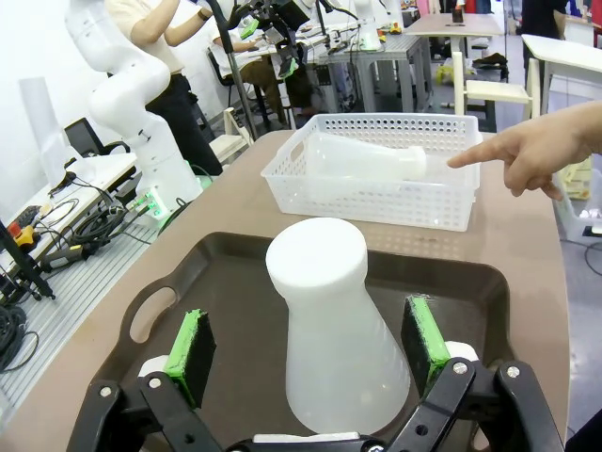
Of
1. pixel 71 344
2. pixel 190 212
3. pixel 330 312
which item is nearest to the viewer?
pixel 330 312

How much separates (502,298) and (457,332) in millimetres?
55

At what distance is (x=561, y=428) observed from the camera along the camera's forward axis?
0.190 meters

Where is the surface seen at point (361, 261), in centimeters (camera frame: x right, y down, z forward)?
(2.9, 1.4, 16.2)

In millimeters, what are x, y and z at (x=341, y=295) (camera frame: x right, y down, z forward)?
(19, 30, 162)

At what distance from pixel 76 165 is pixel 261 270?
43.75 inches

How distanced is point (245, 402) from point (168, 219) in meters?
0.639

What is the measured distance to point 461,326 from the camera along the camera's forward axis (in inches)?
11.68

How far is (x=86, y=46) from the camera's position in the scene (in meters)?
0.589

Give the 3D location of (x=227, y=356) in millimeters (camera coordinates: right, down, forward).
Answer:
(-77, 128, 333)

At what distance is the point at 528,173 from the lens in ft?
0.881

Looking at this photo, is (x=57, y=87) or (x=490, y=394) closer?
(x=490, y=394)

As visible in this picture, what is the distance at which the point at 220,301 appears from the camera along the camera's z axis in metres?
0.397

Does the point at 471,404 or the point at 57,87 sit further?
the point at 57,87

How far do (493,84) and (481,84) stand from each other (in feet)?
0.241

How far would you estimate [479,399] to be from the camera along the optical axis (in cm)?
8.5

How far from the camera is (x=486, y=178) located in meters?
0.473

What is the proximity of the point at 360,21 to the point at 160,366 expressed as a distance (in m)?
2.328

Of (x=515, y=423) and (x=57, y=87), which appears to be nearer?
(x=515, y=423)

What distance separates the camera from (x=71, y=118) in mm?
2124

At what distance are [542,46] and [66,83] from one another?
10.201 feet

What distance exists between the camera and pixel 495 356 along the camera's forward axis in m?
0.253

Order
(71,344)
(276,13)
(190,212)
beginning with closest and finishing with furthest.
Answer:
(71,344) < (276,13) < (190,212)
